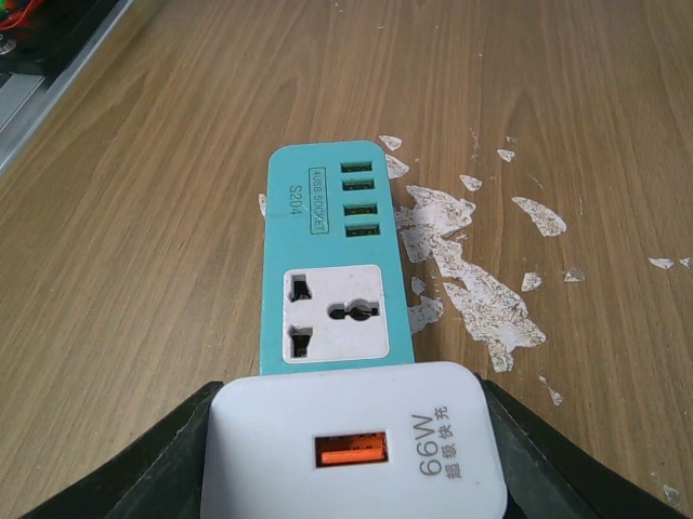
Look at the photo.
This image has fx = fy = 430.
Tearing strips off a print of this image starting at its top, which of the teal socket strip or the white charger plug is torn away first?

the teal socket strip

If the white charger plug and the teal socket strip were lined up directly in front of the lens without changing how far each is from it, which would be at least partly hidden, the white charger plug or the teal socket strip?

the teal socket strip

If a second camera were placed far out along the first camera's view direction, facing back at it, which object would it see as closer, the teal socket strip or the white charger plug?

the teal socket strip

